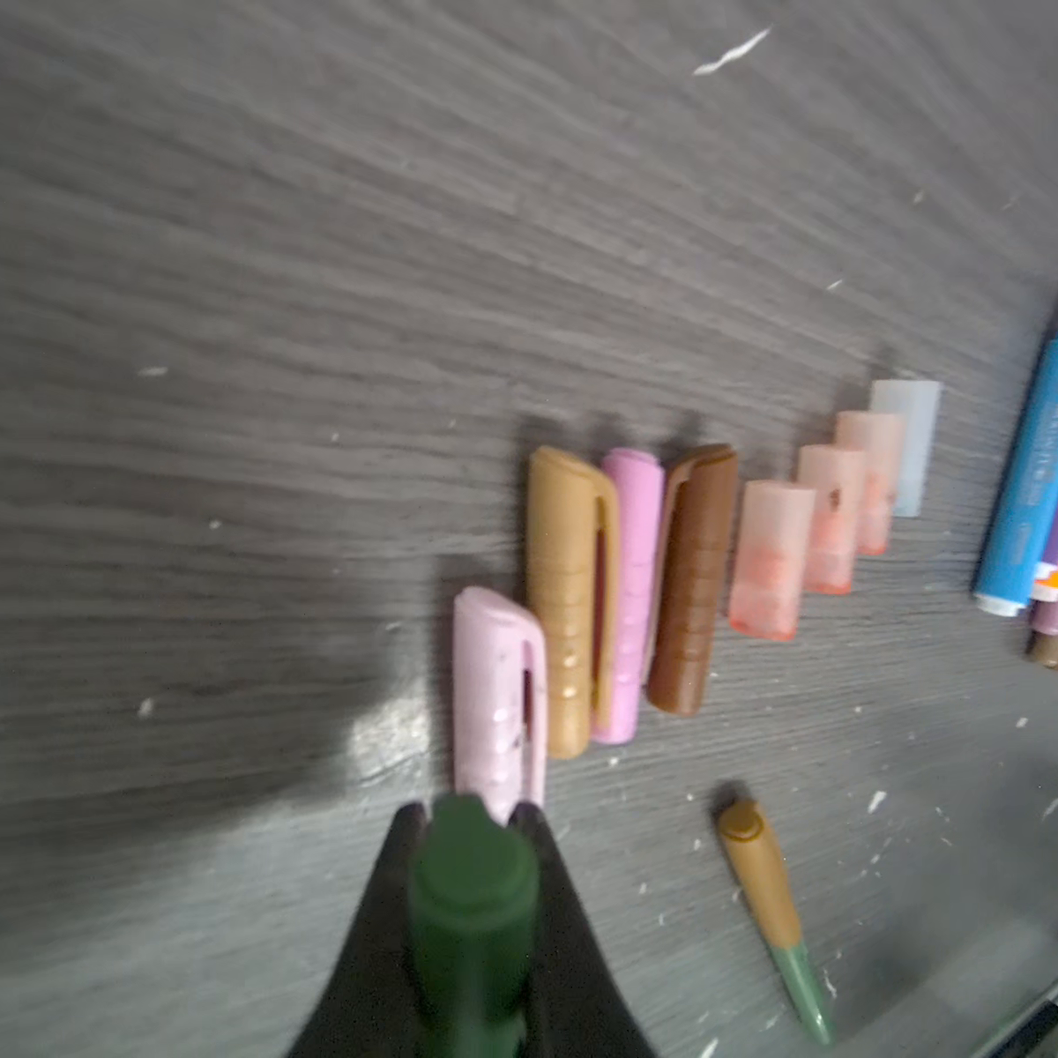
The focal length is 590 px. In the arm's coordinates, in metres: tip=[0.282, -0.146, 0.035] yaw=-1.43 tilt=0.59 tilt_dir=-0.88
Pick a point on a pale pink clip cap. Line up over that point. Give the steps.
Pale pink clip cap: at (497, 641)
Going straight down, the gripper lands at: (398, 769)
Error right in the picture ≈ 0.014 m
Error up in the picture ≈ 0.026 m
Picture right, in the arm's axes = (cos(yaw), sin(yaw)) = (cos(-1.43), sin(-1.43)) = (0.140, -0.990)
Picture up, in the arm's axes = (-sin(yaw), cos(yaw)) = (0.990, 0.140)
Move = error right × picture right + error up × picture up = 0.014 × (0.140, -0.990) + 0.026 × (0.990, 0.140) = (0.028, -0.010) m
Target = tip + move = (0.282, -0.146) + (0.028, -0.010) = (0.310, -0.156) m
Length of the move = √(0.028² + (-0.010)²) = 0.030 m
Lined up before moving (within 0.02 m)? 0.030 ≥ 0.02, so no
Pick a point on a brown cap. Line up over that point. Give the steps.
Brown cap: at (703, 479)
Going straight down, the gripper lands at: (398, 769)
Error right in the picture ≈ 0.067 m
Error up in the picture ≈ 0.050 m
Picture right, in the arm's axes = (cos(yaw), sin(yaw)) = (cos(-1.43), sin(-1.43)) = (0.140, -0.990)
Picture up, in the arm's axes = (-sin(yaw), cos(yaw)) = (0.990, 0.140)
Move = error right × picture right + error up × picture up = 0.067 × (0.140, -0.990) + 0.050 × (0.990, 0.140) = (0.059, -0.059) m
Target = tip + move = (0.282, -0.146) + (0.059, -0.059) = (0.341, -0.205) m
Length of the move = √(0.059² + (-0.059)²) = 0.083 m
Lined up before moving (within 0.02 m)? 0.083 ≥ 0.02, so no
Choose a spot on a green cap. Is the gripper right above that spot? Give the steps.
Green cap: at (473, 887)
Going straight down, the gripper lands at: (398, 769)
Error right in the picture ≈ -0.014 m (measured in the arm's xy plane; from this camera angle, the point appears right of the landing spot)
Error up in the picture ≈ 0.018 m (measured in the arm's xy plane; from this camera angle, the point appears below the landing spot)
Picture right, in the arm's axes = (cos(yaw), sin(yaw)) = (cos(-1.43), sin(-1.43)) = (0.140, -0.990)
Picture up, in the arm's axes = (-sin(yaw), cos(yaw)) = (0.990, 0.140)
Move = error right × picture right + error up × picture up = -0.014 × (0.140, -0.990) + 0.018 × (0.990, 0.140) = (0.016, 0.016) m
Target = tip + move = (0.282, -0.146) + (0.016, 0.016) = (0.298, -0.130) m
Length of the move = √(0.016² + 0.016²) = 0.023 m
Lined up (within 0.02 m)? 0.023 ≥ 0.02, so no
